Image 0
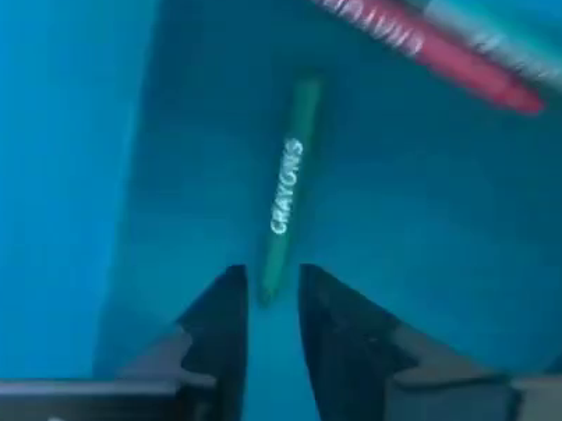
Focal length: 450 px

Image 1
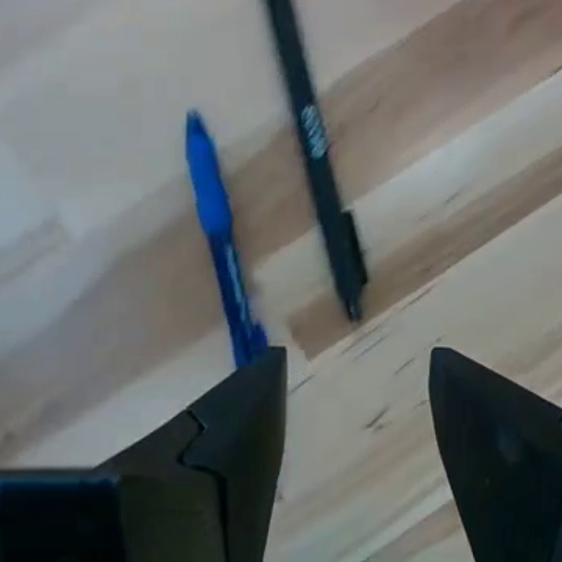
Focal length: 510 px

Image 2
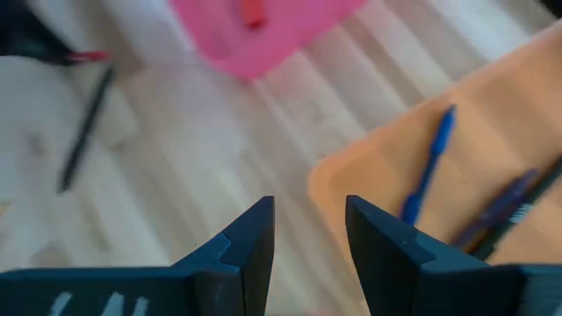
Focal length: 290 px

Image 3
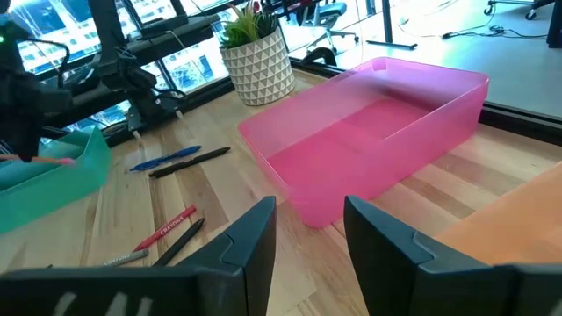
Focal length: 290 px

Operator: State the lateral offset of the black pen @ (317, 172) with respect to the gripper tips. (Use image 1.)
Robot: 0.012 m left
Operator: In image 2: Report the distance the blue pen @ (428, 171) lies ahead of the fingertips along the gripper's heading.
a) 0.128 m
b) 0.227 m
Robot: a) 0.128 m
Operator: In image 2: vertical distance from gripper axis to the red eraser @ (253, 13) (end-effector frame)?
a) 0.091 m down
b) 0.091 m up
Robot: b) 0.091 m up
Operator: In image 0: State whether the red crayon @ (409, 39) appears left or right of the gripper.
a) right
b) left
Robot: a) right
